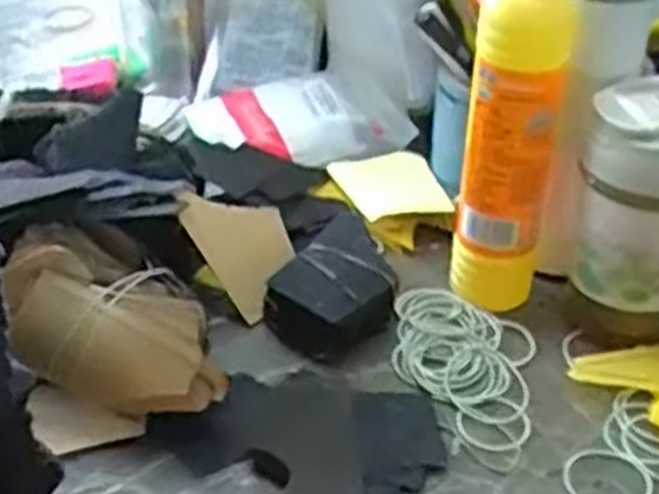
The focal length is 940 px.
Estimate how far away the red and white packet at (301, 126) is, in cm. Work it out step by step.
Edge pixels: (184, 110), (417, 132)
Real size ≈ 19.0 cm
Size in pixels = √((417 − 184)² + (132 − 110)²) = 234 px
Distance from the camera = focal length × real size / size in pixels = 940 × 19.0 / 234 = 76.3 cm
